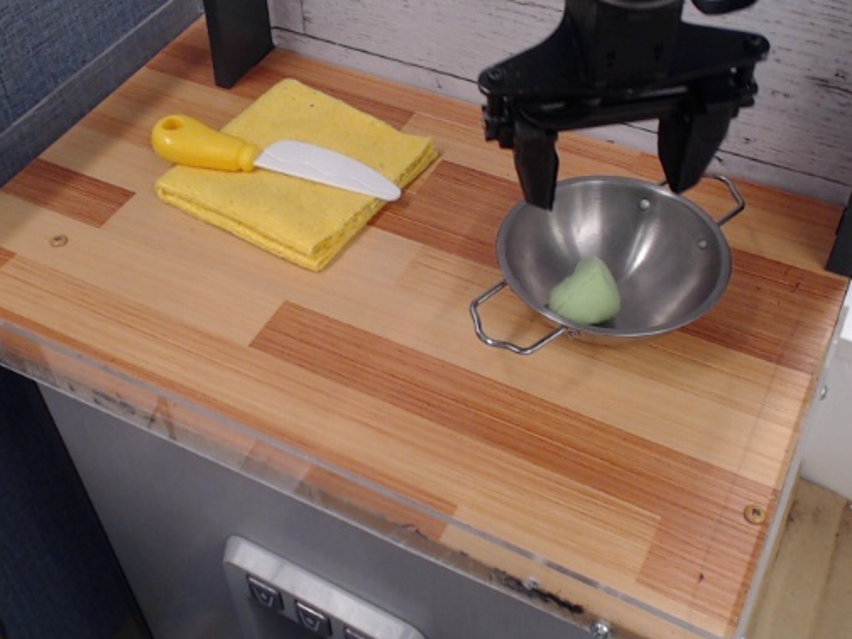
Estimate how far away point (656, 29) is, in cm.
33.7
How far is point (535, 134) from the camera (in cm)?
36.8
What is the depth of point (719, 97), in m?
0.370
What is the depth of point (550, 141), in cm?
37.1
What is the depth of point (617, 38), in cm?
33.8
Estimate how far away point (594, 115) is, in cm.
37.7
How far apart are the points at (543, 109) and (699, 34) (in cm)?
6.1
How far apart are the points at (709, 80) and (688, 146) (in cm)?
2.7
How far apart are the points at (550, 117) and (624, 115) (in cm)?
2.9
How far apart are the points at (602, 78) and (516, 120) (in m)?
0.034
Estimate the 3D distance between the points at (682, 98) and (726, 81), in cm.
1.6
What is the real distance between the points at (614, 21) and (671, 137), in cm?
8.8
